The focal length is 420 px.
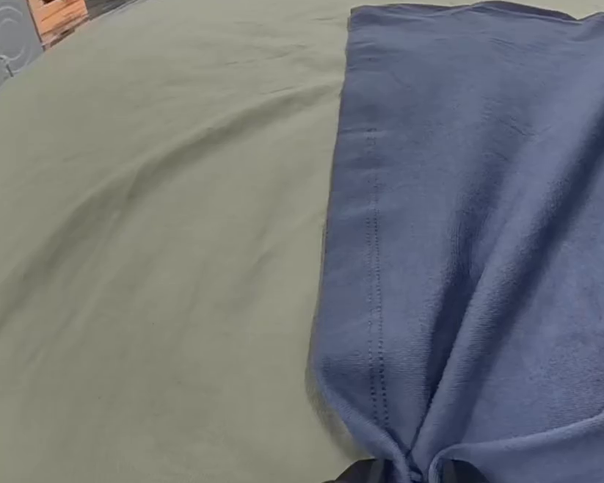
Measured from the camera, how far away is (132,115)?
32.2cm

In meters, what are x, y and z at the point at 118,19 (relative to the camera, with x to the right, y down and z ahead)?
(-0.445, -0.498, 0.836)

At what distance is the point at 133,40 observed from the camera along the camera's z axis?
0.573 m

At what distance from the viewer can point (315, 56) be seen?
0.331 m

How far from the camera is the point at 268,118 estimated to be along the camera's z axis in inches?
10.43

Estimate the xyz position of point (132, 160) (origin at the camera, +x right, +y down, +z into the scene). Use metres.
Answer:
(-0.113, -0.053, 0.263)

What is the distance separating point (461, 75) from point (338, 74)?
88mm

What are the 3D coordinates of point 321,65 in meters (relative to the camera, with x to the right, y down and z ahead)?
(0.009, -0.138, 0.314)

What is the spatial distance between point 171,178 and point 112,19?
2.889 feet

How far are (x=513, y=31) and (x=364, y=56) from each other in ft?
0.483

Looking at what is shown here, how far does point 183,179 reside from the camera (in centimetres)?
23.9

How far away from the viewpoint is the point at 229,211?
212 millimetres

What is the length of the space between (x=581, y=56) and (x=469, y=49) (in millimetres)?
98

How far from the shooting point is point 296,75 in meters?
0.306

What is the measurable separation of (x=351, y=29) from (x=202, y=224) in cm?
26.3

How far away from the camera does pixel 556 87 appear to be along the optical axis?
24.1cm

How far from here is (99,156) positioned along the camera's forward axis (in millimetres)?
285
